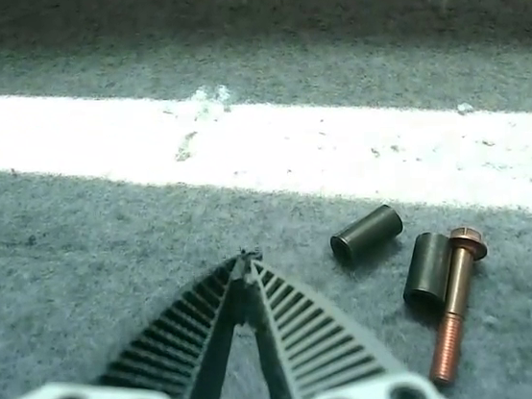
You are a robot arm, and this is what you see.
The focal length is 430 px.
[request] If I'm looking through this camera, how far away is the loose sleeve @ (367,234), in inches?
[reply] The depth is 8.4 inches.
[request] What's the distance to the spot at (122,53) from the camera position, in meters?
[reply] Roughly 0.344 meters.
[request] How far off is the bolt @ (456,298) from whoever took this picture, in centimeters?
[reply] Its depth is about 19.6 centimeters.
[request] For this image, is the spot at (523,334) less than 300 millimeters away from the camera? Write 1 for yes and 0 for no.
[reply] 1
